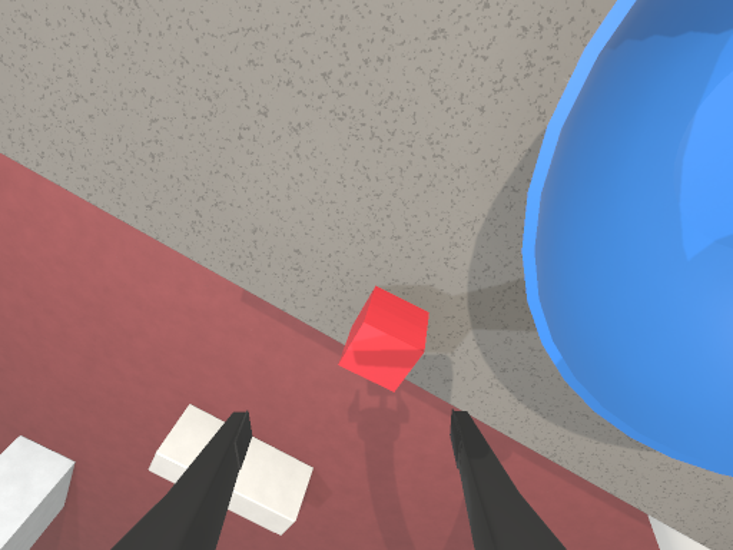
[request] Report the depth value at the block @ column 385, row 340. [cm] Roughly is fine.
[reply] 18 cm
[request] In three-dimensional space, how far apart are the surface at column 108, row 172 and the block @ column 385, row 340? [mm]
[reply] 141 mm
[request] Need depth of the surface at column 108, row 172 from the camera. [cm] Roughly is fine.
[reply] 19 cm
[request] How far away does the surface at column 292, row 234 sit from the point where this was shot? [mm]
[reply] 191 mm
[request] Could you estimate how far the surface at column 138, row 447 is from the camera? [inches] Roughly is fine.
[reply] 68 in
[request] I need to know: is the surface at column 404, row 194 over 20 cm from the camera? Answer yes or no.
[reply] no
